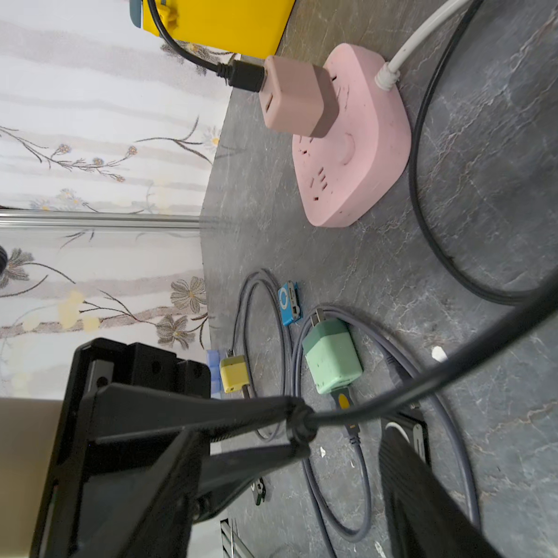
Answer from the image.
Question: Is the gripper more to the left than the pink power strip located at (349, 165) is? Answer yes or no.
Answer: yes

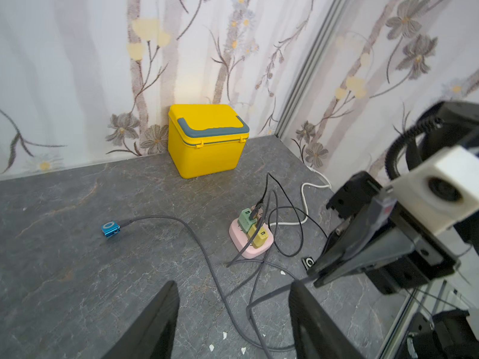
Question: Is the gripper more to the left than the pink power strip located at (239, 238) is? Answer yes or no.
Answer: yes

